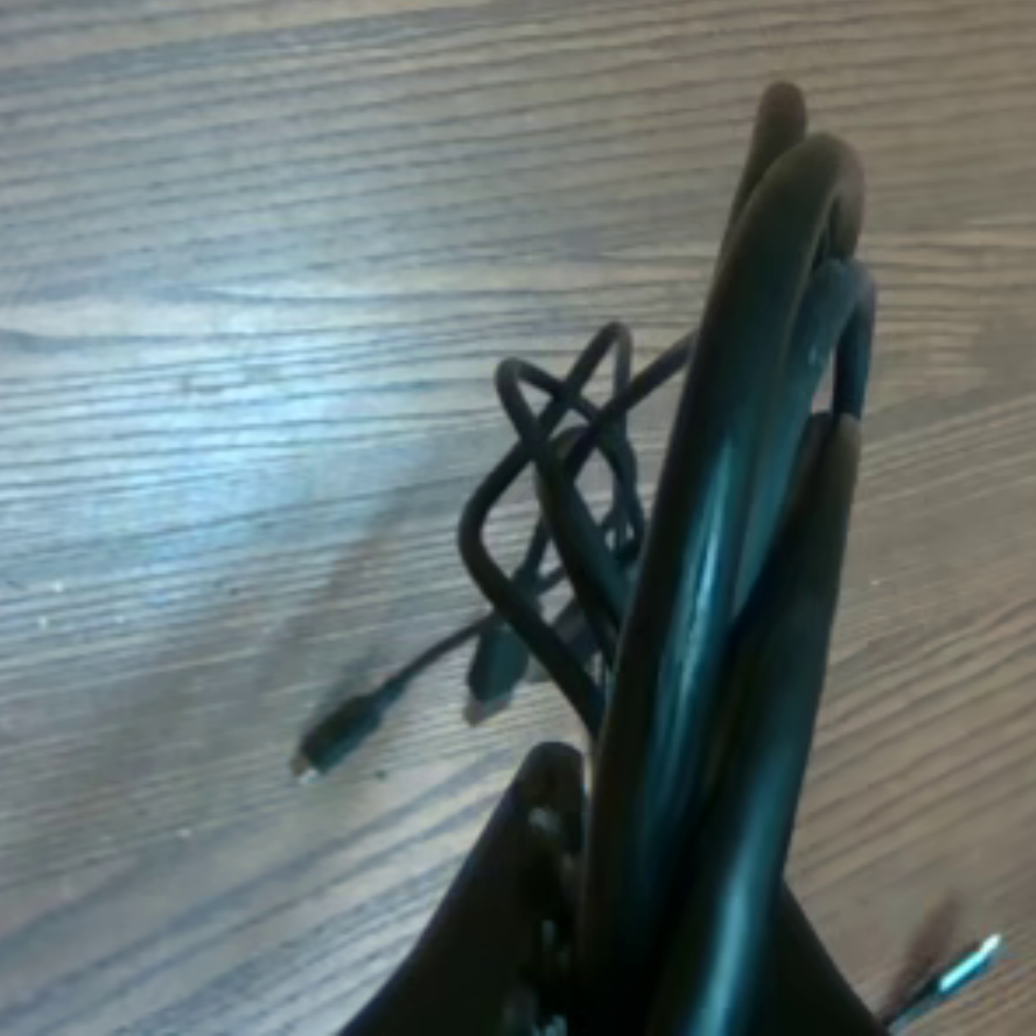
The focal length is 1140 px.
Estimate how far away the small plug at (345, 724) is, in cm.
33.5
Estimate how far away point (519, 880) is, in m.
0.070
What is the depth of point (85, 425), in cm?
33.7
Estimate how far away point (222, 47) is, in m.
0.376
